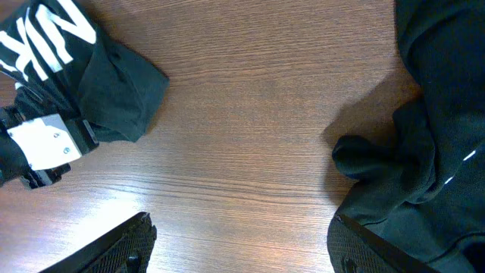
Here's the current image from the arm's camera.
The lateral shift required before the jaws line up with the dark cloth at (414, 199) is 16 centimetres to the right.
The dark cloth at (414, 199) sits 23 centimetres from the camera.
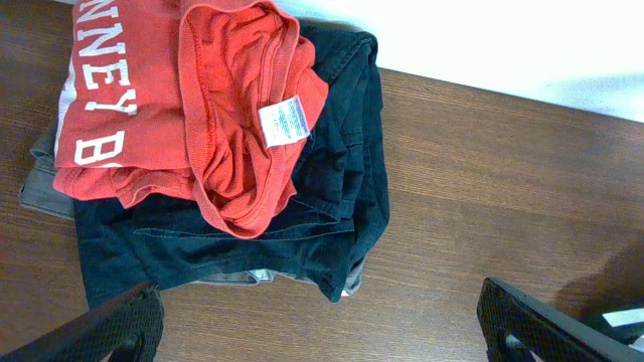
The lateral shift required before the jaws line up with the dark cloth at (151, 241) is 15 centimetres to the left.
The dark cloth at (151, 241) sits 28 centimetres from the camera.
